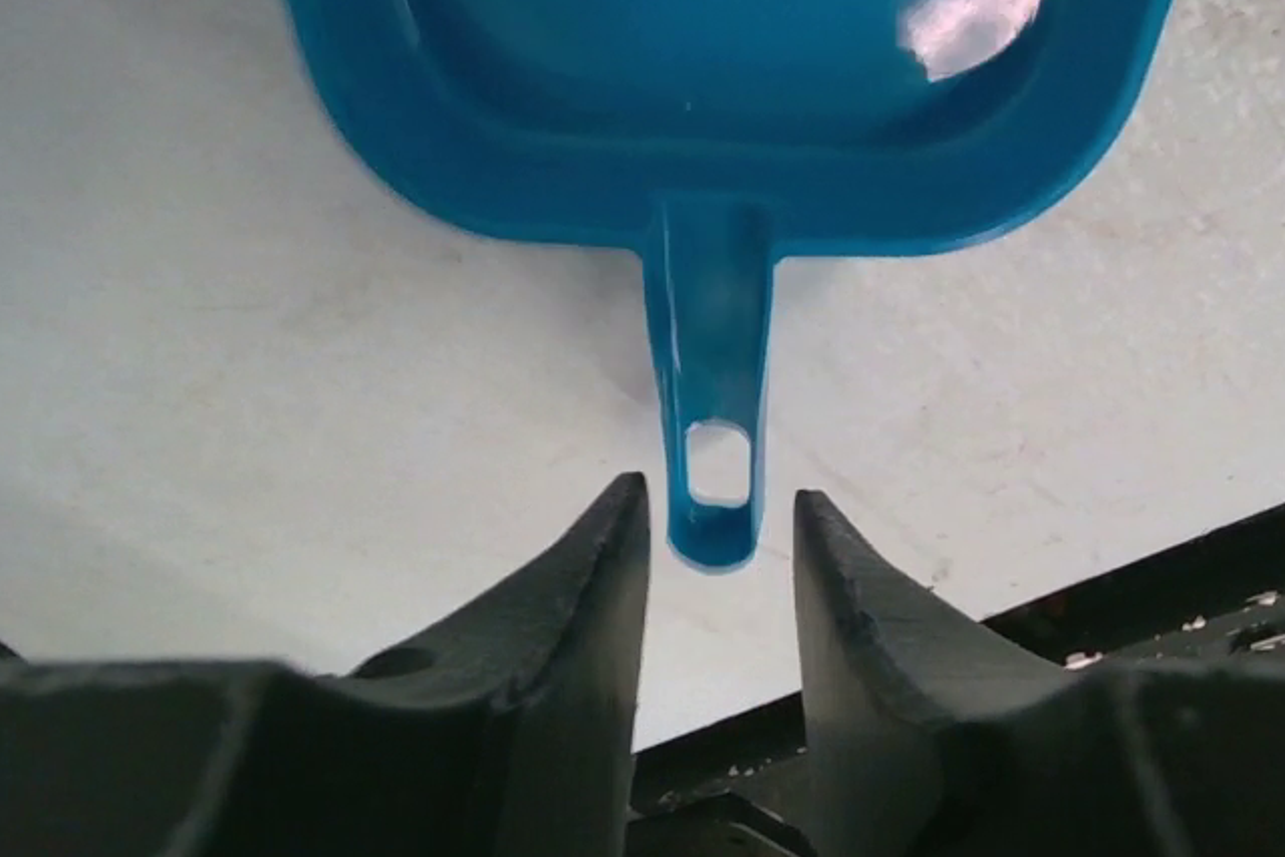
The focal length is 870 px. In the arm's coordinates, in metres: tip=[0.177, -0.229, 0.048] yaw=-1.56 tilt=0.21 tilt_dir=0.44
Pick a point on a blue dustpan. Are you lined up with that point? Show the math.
Blue dustpan: at (713, 93)
Where the gripper would land: (736, 366)
Offset right in the picture ≈ -0.003 m
Offset up in the picture ≈ 0.059 m
Picture right, in the arm's axes = (cos(yaw), sin(yaw)) = (cos(-1.56), sin(-1.56)) = (0.011, -1.000)
Picture up, in the arm's axes = (-sin(yaw), cos(yaw)) = (1.000, 0.011)
Move = offset right × picture right + offset up × picture up = -0.003 × (0.011, -1.000) + 0.059 × (1.000, 0.011) = (0.059, 0.004) m
Target = tip + move = (0.177, -0.229) + (0.059, 0.004) = (0.236, -0.225) m
Distance to move = √(0.059² + 0.004²) = 0.059 m
Lined up (within 0.02 m)? 0.059 ≥ 0.02, so no
